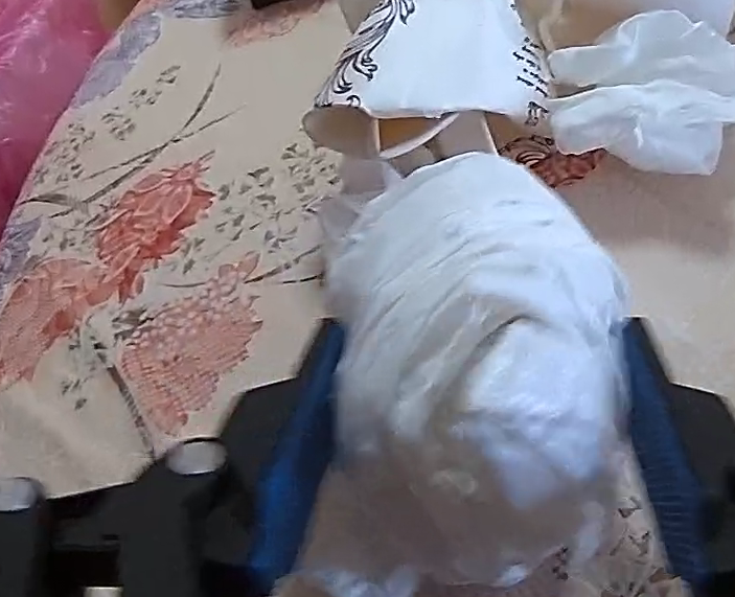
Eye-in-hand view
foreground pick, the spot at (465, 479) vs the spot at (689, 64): spot at (465, 479)
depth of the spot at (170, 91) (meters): 0.264
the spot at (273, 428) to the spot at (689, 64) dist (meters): 0.138
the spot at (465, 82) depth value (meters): 0.152
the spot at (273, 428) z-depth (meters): 0.093
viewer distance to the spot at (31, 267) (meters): 0.225
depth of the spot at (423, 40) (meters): 0.153
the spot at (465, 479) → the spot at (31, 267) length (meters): 0.196
